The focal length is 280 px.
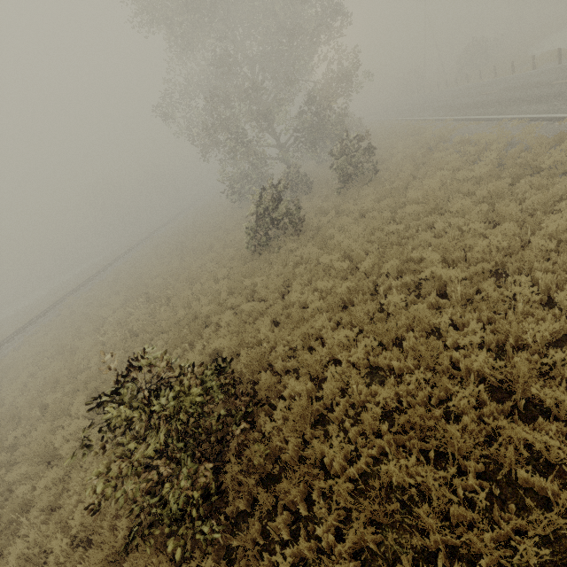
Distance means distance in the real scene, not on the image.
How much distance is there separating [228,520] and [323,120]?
852 inches

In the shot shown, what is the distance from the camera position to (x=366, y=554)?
12.3ft

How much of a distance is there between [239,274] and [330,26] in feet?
62.9

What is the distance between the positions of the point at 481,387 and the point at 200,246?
20534 millimetres

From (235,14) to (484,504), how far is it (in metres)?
28.7

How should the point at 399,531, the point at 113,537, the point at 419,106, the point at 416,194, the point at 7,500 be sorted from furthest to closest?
the point at 419,106 > the point at 416,194 > the point at 7,500 > the point at 113,537 > the point at 399,531

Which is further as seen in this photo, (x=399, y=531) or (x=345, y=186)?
(x=345, y=186)

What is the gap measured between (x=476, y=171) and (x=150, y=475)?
13367 millimetres

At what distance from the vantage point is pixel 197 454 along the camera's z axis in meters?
4.81

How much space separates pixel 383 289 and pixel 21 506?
11.0m

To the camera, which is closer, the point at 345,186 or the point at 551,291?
the point at 551,291

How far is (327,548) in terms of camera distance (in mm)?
3920

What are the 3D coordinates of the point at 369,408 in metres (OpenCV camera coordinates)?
(1.55, 2.26, 5.10)

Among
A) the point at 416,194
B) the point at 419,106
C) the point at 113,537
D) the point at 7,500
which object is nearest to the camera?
the point at 113,537

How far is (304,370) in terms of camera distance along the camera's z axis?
639 cm

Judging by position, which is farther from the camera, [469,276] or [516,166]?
[516,166]

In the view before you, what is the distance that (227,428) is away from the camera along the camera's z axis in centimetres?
624

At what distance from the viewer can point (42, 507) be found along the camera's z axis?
6.80 m

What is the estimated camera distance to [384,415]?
5.21 m

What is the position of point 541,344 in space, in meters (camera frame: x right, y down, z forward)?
(4.40, 1.03, 4.83)

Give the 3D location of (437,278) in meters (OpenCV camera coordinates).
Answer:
(3.90, -0.12, 7.20)
